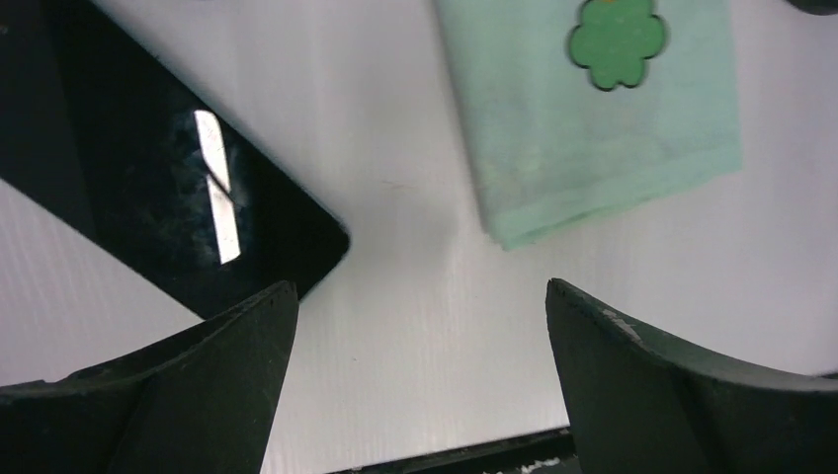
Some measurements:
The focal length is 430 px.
A card covers exactly one half of the image, left or right. Which half must it be if the black phone located at (x=149, y=197) is showing?
(A) left
(B) right
Answer:
B
On a round trip from its current spot to the black phone located at (x=149, y=197) and back, does the gripper's outbound leg head left in the camera view?
(A) yes
(B) no
Answer:
A
Which direction of camera yaw, right or left, would take the green towel located at (x=593, y=129) farther from the middle of the image?
(A) left
(B) right
Answer:
A
